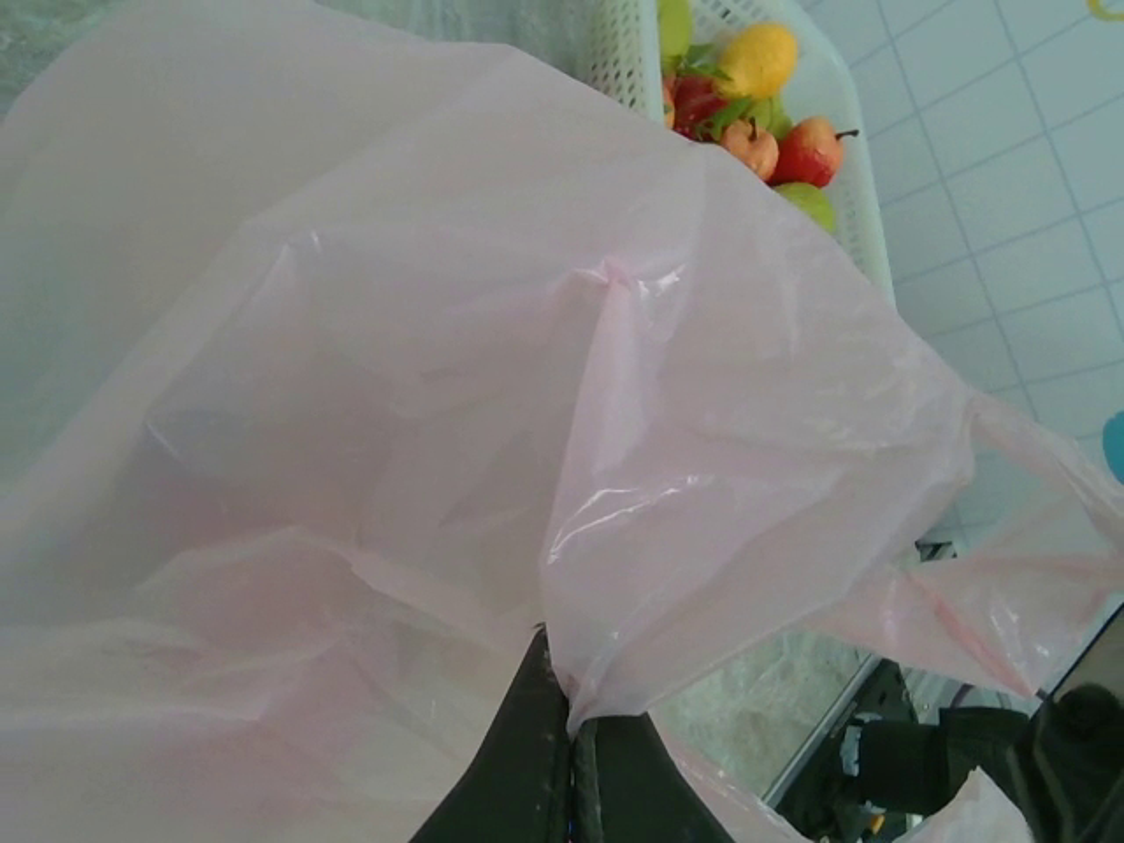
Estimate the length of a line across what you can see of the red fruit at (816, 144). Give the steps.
Real size ~ 5.3 cm
Edges: (802, 182), (826, 120)
Size in pixels = sqrt((826 - 802)**2 + (182 - 120)**2) = 66 px
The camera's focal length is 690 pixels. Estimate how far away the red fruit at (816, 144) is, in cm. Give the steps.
Distance from the camera = focal length * real size / size in pixels = 690 * 5.3 / 66 = 55.4 cm
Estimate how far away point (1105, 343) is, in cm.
60.7
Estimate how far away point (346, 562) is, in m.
0.280
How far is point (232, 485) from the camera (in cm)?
25.7
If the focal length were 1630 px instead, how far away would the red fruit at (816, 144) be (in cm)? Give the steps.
Distance from the camera = focal length * real size / size in pixels = 1630 * 5.3 / 66 = 130.9 cm
